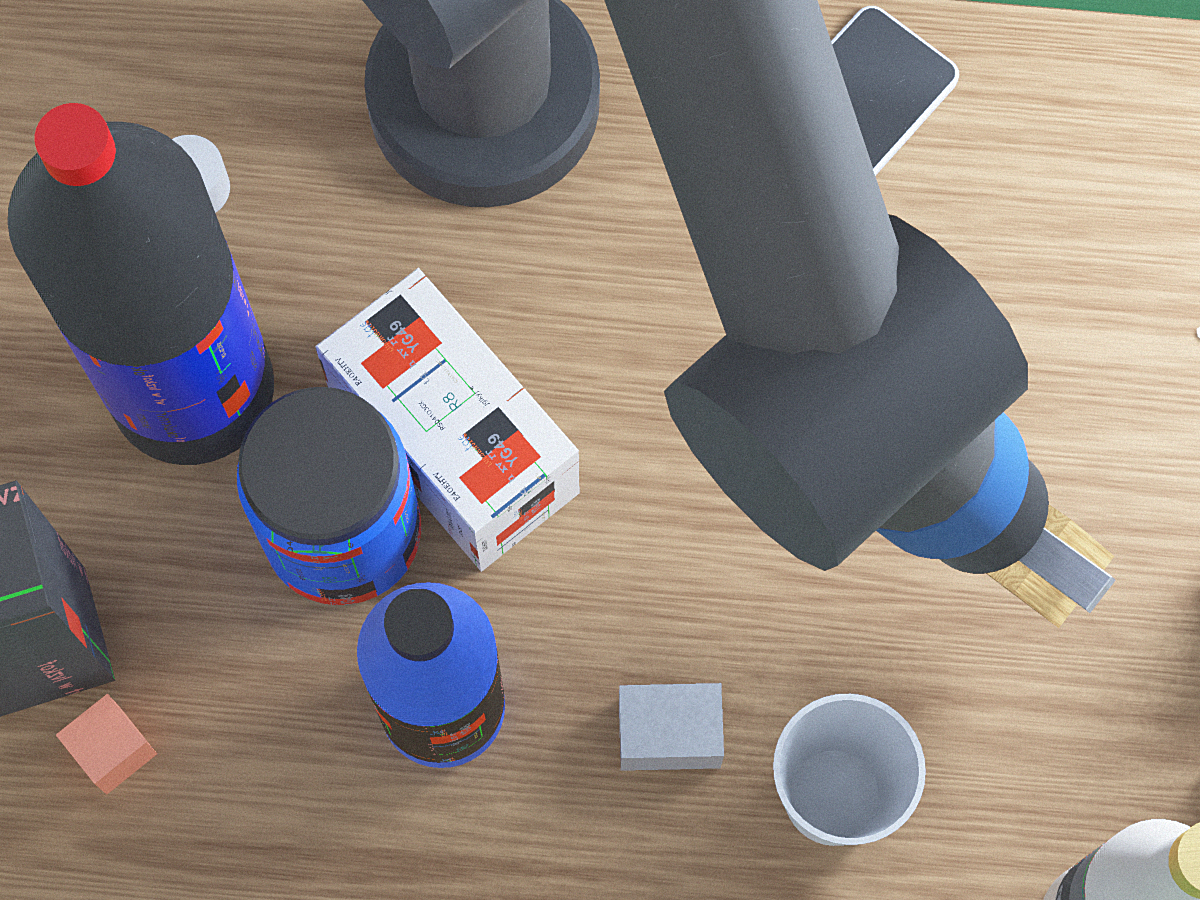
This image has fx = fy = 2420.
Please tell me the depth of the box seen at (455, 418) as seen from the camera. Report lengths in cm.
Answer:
119.7
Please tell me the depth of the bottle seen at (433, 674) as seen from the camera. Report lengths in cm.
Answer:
107.8
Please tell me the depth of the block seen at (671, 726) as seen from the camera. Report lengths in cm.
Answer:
119.2
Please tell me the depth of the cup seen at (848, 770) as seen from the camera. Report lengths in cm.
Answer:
121.7
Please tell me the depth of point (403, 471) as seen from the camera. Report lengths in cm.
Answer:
115.9
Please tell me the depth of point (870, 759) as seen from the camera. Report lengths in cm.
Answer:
120.8
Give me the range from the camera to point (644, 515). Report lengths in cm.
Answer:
126.1
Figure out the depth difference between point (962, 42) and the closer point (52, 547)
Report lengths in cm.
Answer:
19.3
